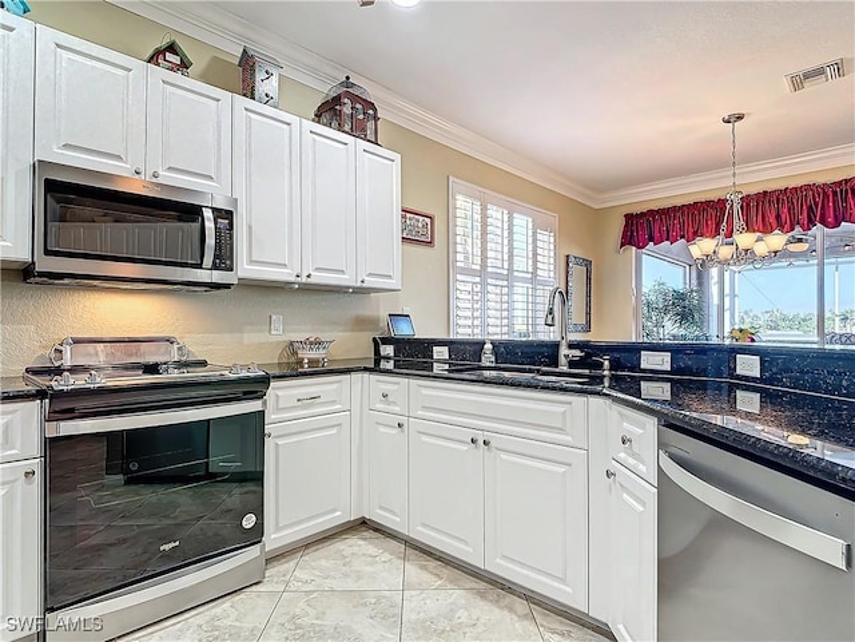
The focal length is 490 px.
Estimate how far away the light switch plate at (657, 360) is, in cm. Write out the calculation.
Opposite edges: (639, 360), (671, 361)
Actual span ≈ 13.7 cm
Span in pixels = √((671 - 639)² + (361 - 360)²) = 32 px
Distance = focal length · actual span / span in pixels = 490 · 13.7 / 32 = 209.8 cm
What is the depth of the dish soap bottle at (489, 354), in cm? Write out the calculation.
Opposite edges: (488, 339), (488, 365)
Actual span ≈ 14.6 cm
Span in pixels = 365 - 339 = 26 px
Distance = focal length · actual span / span in pixels = 490 · 14.6 / 26 = 275.2 cm
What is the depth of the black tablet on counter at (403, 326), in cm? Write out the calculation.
Opposite edges: (387, 325), (413, 325)
Actual span ≈ 18.1 cm
Span in pixels = 413 - 387 = 26 px
Distance = focal length · actual span / span in pixels = 490 · 18.1 / 26 = 341.1 cm
